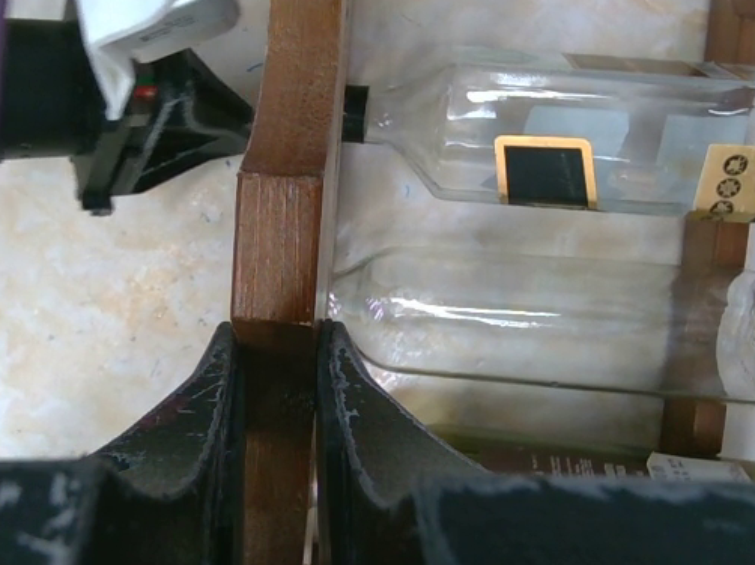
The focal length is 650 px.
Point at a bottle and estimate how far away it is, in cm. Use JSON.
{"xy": [706, 140], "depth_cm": 27.9}
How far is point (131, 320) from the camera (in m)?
0.387
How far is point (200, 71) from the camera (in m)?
0.298
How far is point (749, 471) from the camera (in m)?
0.318
